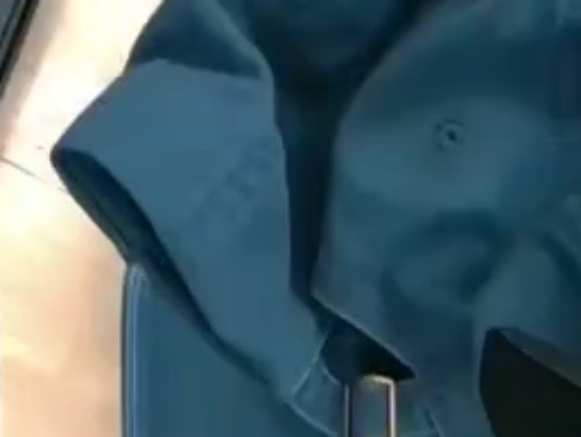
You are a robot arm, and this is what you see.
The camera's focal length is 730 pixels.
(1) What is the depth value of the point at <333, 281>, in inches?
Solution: Its depth is about 8.5 in.
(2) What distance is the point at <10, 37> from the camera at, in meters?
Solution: 0.211 m or so.
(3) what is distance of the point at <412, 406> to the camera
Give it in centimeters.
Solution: Somewhere near 22.1 cm.
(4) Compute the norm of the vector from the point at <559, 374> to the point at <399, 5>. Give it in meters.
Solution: Just about 0.122 m.
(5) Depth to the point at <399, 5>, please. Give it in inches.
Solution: Looks like 7.4 in.
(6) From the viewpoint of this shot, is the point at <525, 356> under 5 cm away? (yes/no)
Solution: No
